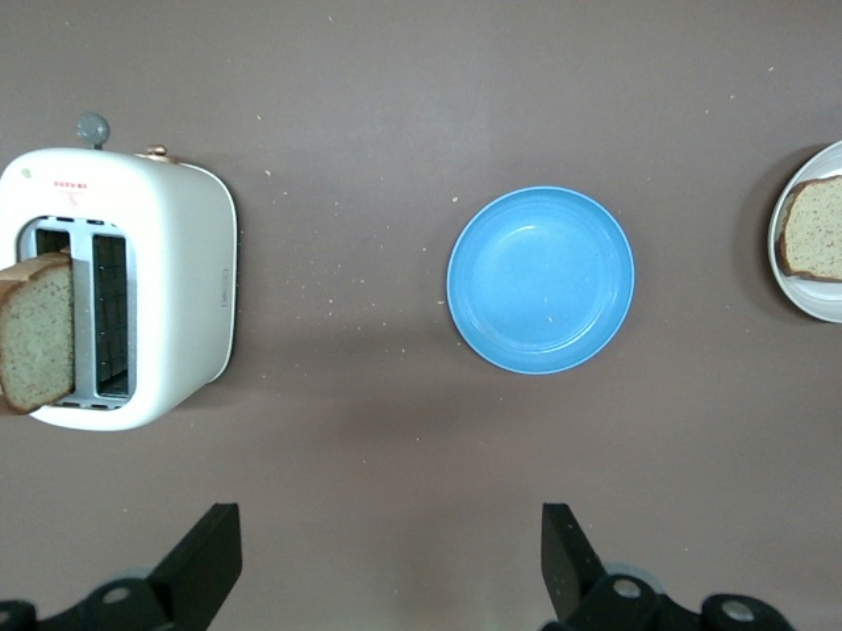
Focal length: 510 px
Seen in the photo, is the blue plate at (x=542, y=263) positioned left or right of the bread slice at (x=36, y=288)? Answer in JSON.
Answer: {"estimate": "right"}
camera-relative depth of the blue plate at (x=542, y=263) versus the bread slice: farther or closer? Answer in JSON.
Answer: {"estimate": "farther"}
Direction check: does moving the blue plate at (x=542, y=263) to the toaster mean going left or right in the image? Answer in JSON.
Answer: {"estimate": "left"}
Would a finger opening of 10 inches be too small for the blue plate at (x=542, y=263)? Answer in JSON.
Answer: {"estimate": false}
